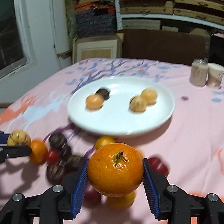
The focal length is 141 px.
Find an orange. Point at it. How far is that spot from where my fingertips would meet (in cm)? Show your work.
Where the fingertips would meet: pixel (117, 165), depth ~ 12.9 cm
Orange: pixel (115, 169), depth ~ 9.6 cm
Ahead = object depth - fingertip depth = 9.6 - 12.9 = -3.3 cm
Right of the fingertips ~ -0.2 cm
Down from the fingertips ~ -0.6 cm
Distance = sqrt(ahead**2 + right**2 + down**2) = sqrt((-3.3)**2 + (-0.2)**2 + (-0.6)**2) = 3.4 cm
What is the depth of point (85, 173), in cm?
10.6
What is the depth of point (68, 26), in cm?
135.4
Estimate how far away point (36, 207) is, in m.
0.061
